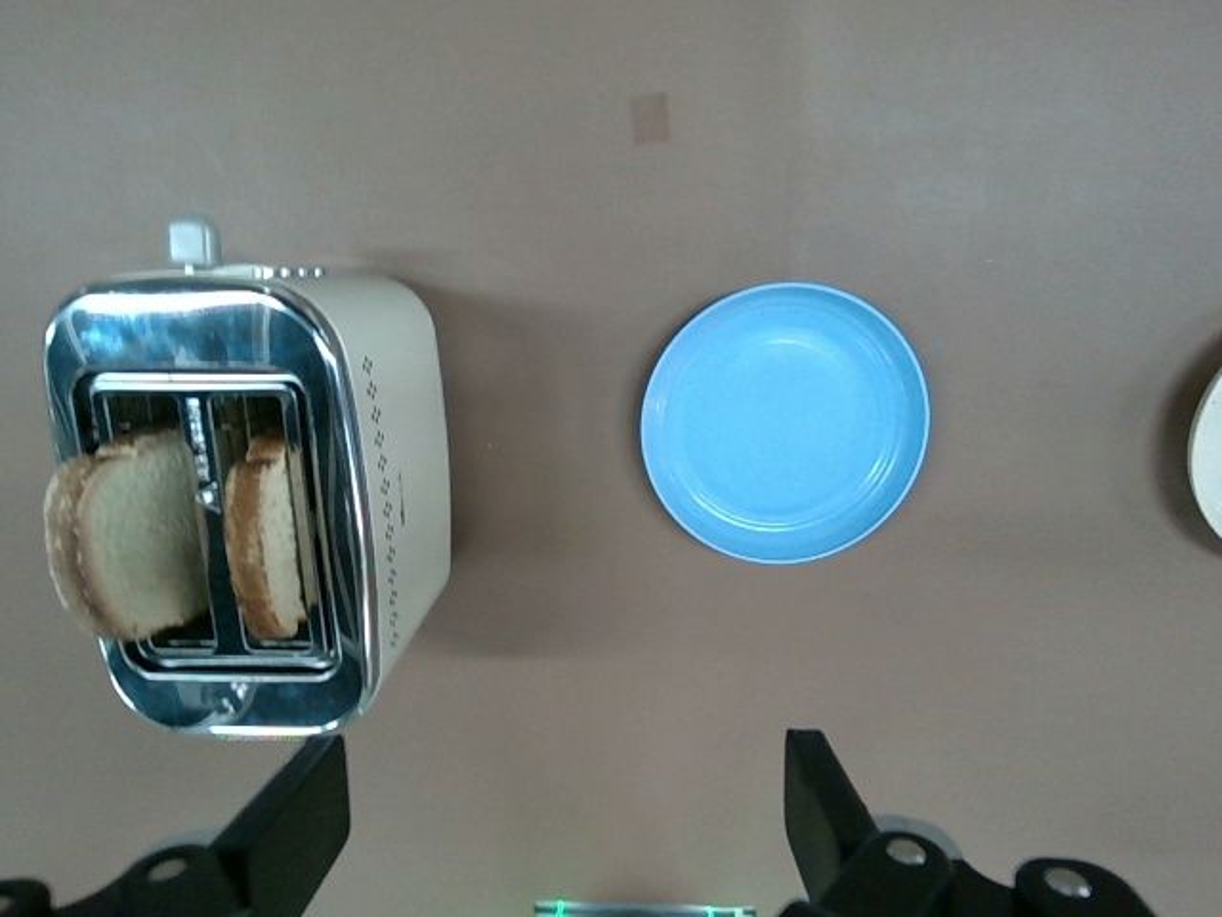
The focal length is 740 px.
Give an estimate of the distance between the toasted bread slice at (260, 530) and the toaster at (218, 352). 0.088 metres.
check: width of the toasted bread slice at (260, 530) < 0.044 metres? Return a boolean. True
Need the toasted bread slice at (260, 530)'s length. 0.097 metres.
